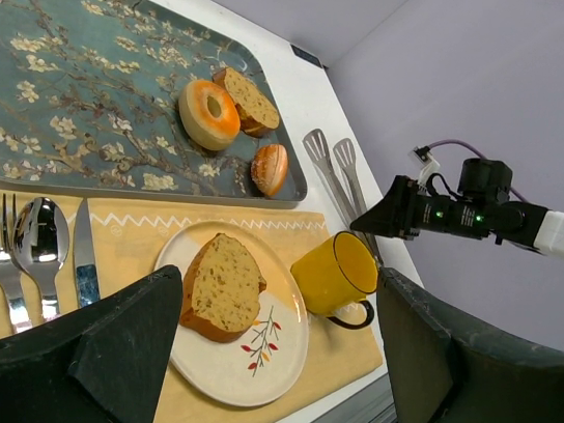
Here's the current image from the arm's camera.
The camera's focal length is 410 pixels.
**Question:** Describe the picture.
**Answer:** A robot's wrist camera looks down at a table set with a plate of bread, cutlery, a tipped mug, metal tongs and a floral tray of baked goods, with another robot arm at the right.

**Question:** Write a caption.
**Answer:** Robot grippers hover over a breakfast-style table setting with bread and a floral tray.

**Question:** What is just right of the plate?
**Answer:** It is a yellow mug with a black handle, tipped on its side.

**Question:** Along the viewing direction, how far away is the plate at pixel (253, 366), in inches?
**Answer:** 16.4

